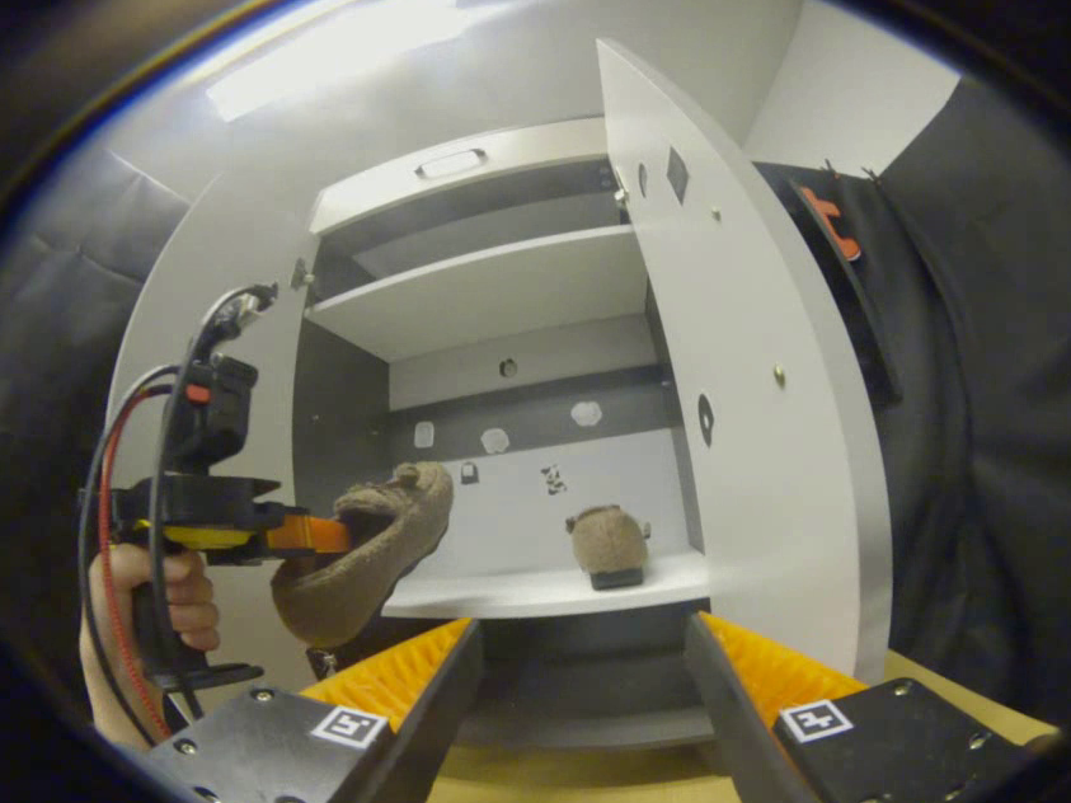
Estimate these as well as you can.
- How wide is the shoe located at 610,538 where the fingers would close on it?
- Roughly 7.3 centimetres.
